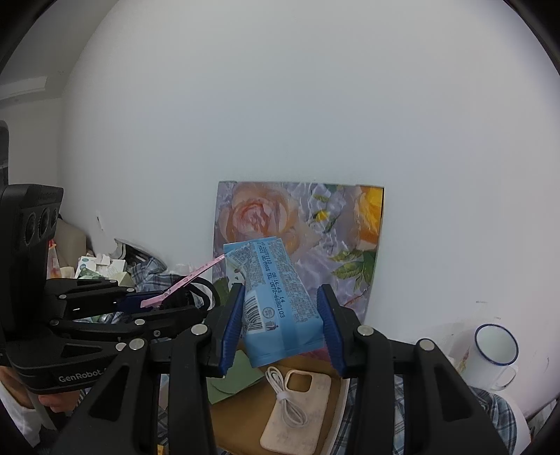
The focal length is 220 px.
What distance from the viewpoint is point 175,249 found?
20.95 inches

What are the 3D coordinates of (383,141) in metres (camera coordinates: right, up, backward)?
(0.154, 0.138, -0.274)

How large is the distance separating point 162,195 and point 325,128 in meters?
0.43

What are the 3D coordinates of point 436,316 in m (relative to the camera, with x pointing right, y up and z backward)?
(0.296, -0.156, -0.305)

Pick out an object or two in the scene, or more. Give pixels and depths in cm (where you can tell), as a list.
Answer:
- tray (238, 417): 22.1 cm
- white coiled cable (287, 396)
- light blue tissue pack (277, 301): 10.5 cm
- green pouch (235, 378): 26.7 cm
- white mug (495, 350)
- beige phone case (301, 410): 21.8 cm

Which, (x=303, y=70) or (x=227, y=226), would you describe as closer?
(x=303, y=70)

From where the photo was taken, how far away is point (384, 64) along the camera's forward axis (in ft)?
0.75

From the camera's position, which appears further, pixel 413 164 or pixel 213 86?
pixel 213 86

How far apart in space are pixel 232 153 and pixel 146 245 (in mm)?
444

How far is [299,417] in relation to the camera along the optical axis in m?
0.21

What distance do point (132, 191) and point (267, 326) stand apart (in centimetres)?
68.9

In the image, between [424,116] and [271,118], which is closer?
[424,116]

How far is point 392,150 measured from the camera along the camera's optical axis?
0.892 feet

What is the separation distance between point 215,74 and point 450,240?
1.782 feet

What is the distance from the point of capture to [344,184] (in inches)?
12.51

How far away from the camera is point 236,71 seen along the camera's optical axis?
12.96 inches

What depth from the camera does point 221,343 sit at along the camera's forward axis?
0.07 metres

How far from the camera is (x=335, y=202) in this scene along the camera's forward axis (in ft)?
1.00
